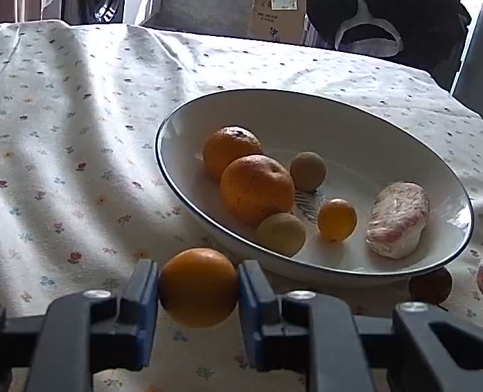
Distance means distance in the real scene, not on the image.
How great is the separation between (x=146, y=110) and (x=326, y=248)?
7.81 inches

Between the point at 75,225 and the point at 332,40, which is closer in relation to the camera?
the point at 75,225

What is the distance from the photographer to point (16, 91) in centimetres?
40.1

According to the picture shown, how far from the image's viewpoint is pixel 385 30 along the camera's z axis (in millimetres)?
1265

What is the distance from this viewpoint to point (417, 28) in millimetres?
1237

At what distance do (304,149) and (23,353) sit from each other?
320 millimetres

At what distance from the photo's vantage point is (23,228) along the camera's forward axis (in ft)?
0.901

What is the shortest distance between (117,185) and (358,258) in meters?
0.154

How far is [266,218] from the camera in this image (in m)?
0.287

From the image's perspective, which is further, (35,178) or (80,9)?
(80,9)

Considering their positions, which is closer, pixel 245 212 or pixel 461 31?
pixel 245 212

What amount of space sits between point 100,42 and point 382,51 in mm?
964

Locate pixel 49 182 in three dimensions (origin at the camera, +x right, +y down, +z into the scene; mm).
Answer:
(-121, -7, 311)

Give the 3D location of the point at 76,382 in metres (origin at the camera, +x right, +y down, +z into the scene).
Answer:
(-0.024, 0.028, 0.070)

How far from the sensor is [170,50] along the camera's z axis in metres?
0.531

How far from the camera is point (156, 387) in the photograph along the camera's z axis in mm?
211

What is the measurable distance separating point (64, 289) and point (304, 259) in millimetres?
134

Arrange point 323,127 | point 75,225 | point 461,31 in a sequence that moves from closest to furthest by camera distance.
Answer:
point 75,225 → point 323,127 → point 461,31

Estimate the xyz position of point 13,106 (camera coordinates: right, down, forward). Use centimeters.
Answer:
(-18.3, -7.0, 38.1)

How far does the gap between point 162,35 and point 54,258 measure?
1.237 feet

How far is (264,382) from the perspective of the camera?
0.226 metres

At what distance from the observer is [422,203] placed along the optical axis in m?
0.319

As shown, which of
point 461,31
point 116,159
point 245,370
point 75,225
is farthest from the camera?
point 461,31
